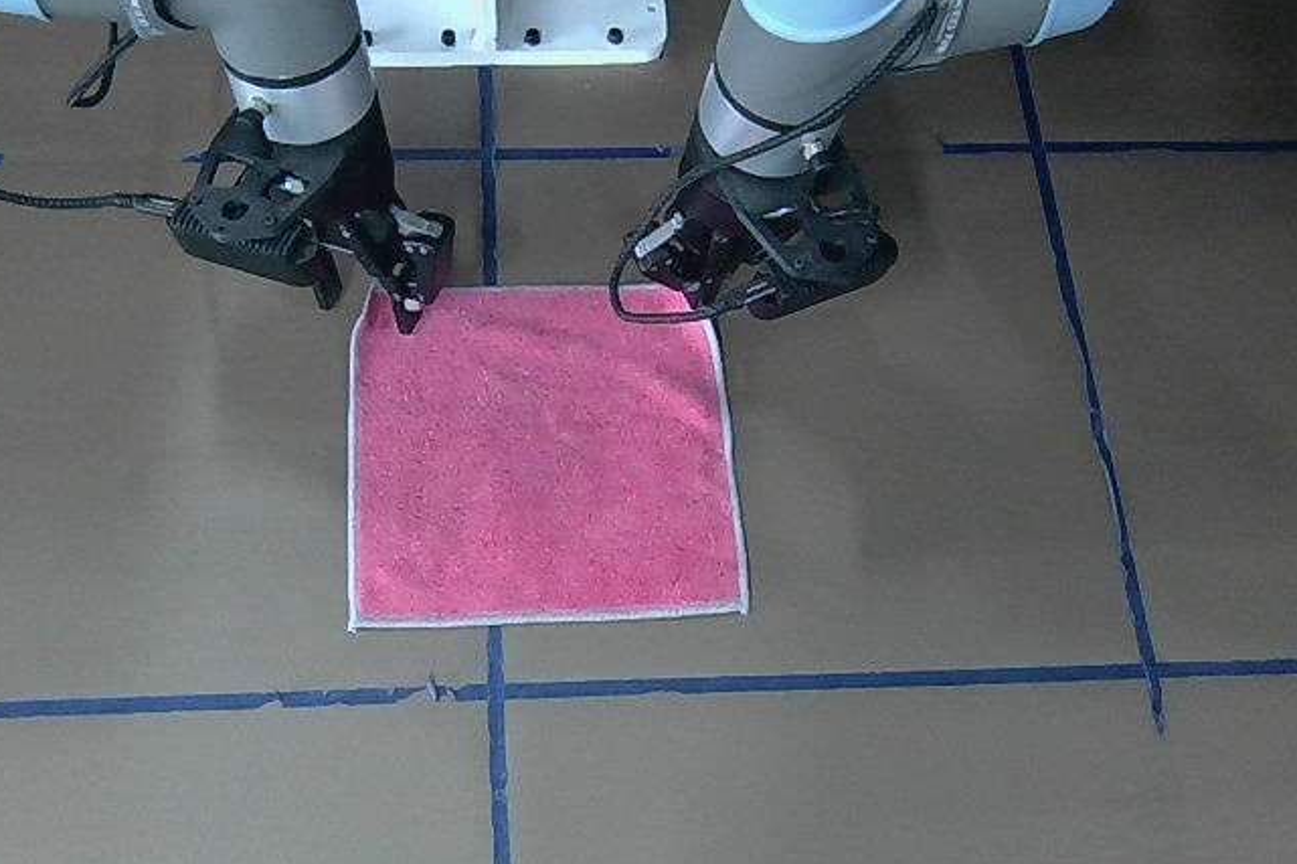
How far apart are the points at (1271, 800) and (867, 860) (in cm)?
24.6
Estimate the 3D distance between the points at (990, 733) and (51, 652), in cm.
56.3
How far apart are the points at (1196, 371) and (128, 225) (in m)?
0.739
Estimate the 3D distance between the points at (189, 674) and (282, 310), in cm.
25.6
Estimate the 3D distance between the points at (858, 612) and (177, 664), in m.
0.416
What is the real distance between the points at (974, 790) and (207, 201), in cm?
54.5
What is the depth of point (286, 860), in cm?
78.8
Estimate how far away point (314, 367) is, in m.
0.917
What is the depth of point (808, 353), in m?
0.939
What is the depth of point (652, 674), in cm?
84.4
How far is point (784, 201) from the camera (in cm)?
75.1
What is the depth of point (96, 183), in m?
0.972
